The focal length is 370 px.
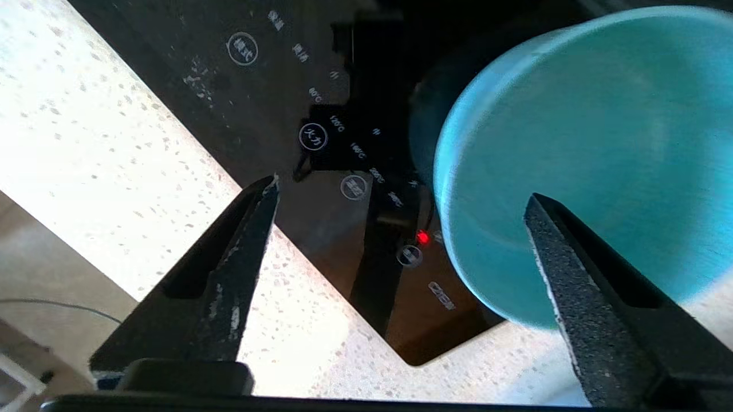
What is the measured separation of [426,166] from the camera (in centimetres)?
17.5

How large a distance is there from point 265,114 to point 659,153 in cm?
17.1

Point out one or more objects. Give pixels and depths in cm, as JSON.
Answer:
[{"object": "red light", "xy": [422, 237], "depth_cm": 19.0}, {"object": "bowl", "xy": [572, 143], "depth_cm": 16.5}]

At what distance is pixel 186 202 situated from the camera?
0.187m

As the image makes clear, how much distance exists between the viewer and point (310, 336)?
221mm

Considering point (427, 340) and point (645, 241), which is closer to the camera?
point (645, 241)

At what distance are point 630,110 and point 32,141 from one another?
10.55 inches

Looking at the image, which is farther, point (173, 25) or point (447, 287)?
point (447, 287)

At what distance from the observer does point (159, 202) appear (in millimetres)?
186

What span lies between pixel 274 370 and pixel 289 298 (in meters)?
0.056

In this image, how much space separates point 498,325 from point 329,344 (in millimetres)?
100

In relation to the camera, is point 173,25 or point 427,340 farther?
point 427,340

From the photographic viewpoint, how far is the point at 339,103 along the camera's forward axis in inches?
6.36

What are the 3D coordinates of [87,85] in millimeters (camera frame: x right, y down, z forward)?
(-125, -55, 165)

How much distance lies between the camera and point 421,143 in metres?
0.170

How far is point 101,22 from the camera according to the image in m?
0.147

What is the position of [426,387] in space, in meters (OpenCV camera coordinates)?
(0.037, 0.113, 0.234)

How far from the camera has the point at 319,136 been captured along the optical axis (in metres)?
0.167
